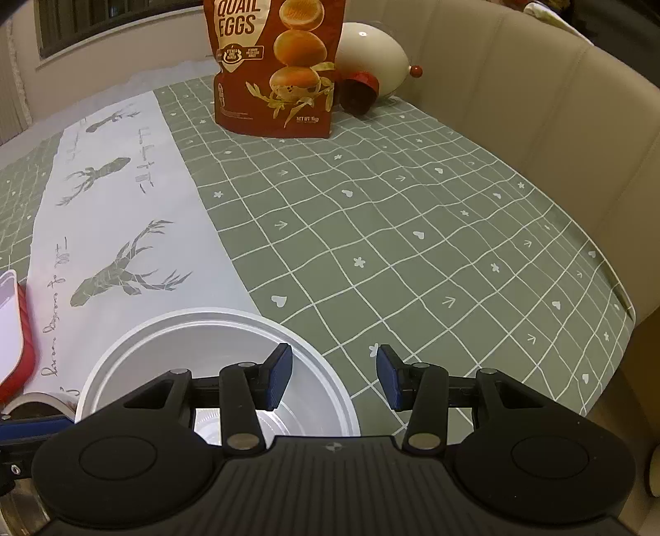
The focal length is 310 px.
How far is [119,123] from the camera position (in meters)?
0.508

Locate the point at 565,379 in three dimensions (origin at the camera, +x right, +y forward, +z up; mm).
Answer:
(248, 253, -105)

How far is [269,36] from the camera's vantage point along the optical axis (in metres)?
0.368

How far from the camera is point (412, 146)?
1.688ft

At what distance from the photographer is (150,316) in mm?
257

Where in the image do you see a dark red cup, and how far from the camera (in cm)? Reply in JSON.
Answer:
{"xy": [359, 93], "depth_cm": 52.3}

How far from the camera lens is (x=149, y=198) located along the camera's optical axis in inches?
14.19

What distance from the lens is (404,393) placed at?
0.094 m

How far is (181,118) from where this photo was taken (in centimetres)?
52.4

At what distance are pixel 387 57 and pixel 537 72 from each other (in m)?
0.302

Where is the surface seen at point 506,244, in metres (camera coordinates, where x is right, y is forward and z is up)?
(0.239, 0.382, 0.052)

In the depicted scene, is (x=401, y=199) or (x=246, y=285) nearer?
(x=246, y=285)

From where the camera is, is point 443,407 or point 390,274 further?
point 390,274

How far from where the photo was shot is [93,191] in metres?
0.368

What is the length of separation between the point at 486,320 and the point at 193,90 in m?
0.830

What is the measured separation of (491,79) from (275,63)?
0.370 m

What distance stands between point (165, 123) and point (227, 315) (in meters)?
0.564
